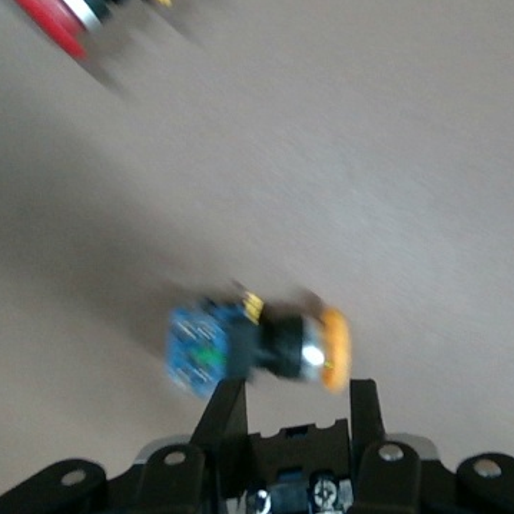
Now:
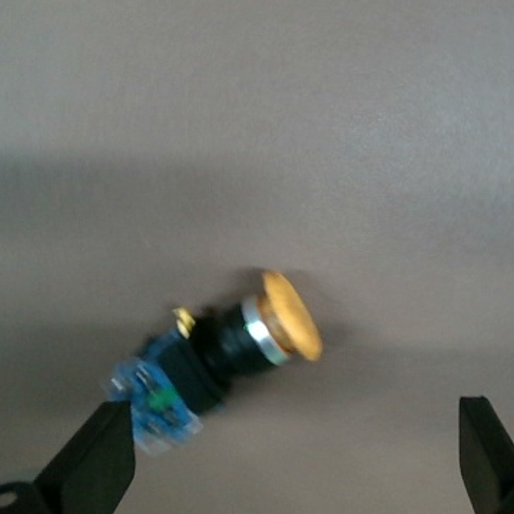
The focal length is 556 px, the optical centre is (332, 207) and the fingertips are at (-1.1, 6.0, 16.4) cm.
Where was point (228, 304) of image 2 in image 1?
[279, 310]
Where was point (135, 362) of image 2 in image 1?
[202, 318]
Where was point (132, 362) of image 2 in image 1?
[199, 316]
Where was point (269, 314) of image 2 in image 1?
[327, 344]
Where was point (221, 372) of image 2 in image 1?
[261, 363]
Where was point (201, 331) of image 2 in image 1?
[264, 323]
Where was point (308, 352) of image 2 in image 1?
[334, 388]
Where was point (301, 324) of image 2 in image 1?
[343, 364]
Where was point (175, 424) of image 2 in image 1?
[204, 382]
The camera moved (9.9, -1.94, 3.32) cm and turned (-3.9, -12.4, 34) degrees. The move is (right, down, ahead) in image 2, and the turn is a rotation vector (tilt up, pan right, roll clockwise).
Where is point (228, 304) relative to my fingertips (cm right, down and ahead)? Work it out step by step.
Match in image 1: (279, 310)
Lens distortion: small
Without the rotation = (279, 310) rotated by (3.9, 12.4, -34) degrees = (449, 252)
Disparity in x = 449 − 228 = 221 px
Pixels from centre = 449 − 332 = 117 px
Depth = (focal length × move right − pixels from centre × move ahead) / disparity = (556 × 9.9 − 117 × 3.32) / 221 = (5504.4 − 388.44) / 221 = 5115.96 / 221 = 23.1 cm
Right of the camera = (x − centre x) × depth / focal length = (228 − 332) × 23.1 / 556 = -4.3 cm
Down from the camera = (y − centre y) × depth / focal length = (304 − 207) × 23.1 / 556 = 4.0 cm
From the fingertips = (right, down, depth) − fingertips = (-4.3, 4.0, 23.1) − (-1.1, 6.0, 16.4) = (-3.2, -2.0, 6.7) cm
Is that point where the fingertips would close? no
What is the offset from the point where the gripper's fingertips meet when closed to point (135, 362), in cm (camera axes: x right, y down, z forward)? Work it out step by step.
Match in image 1: (202, 318)
Lens distortion: small
Without the rotation = (202, 318) rotated by (3.9, 12.4, -34) degrees = (389, 298)
Disparity in x = 389 − 135 = 254 px
Pixels from centre = 389 − 332 = 57 px
Depth = (focal length × move right − pixels from centre × move ahead) / disparity = (556 × 9.9 − 57 × 3.32) / 254 = (5504.4 − 189.24) / 254 = 5315.16 / 254 = 20.9 cm
Right of the camera = (x − centre x) × depth / focal length = (135 − 332) × 20.9 / 556 = -7.4 cm
Down from the camera = (y − centre y) × depth / focal length = (362 − 207) × 20.9 / 556 = 5.8 cm
From the fingertips = (right, down, depth) − fingertips = (-7.4, 5.8, 20.9) − (-1.1, 6.0, 16.4) = (-6.3, -0.2, 4.5) cm
Is that point where the fingertips would close? no
